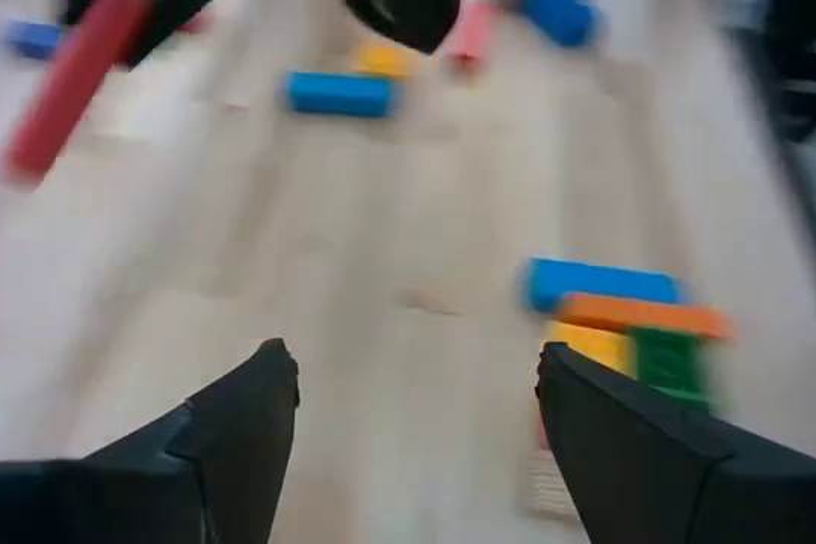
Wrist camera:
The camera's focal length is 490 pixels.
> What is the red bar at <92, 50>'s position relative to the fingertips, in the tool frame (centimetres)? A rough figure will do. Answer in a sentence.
The move that takes the tool tip to the red bar at <92, 50>, in its own frame, is 9cm to the left, 7cm up and 6cm forward.
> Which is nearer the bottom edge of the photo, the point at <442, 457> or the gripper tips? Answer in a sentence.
The point at <442, 457> is closer to the bottom edge than the gripper tips.
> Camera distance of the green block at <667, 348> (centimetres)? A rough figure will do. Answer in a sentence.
The picture puts the green block at <667, 348> at a depth of 22cm.
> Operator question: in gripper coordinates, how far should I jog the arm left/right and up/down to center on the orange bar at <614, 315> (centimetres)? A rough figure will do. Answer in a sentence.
The sideways and vertical offset from the gripper's axis to the orange bar at <614, 315> is 10cm to the right and 4cm down.
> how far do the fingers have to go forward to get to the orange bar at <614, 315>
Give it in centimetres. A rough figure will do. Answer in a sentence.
Along the gripper's pointing direction, the orange bar at <614, 315> lies ahead of the fingertips by 12cm.
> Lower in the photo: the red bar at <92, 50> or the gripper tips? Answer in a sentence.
In the photo, the gripper tips appear lower than the red bar at <92, 50>.
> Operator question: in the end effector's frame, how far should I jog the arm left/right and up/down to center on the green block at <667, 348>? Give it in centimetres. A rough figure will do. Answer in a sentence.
The alignment correction needed for the green block at <667, 348> in the end effector's frame is 12cm to the right and 5cm down.
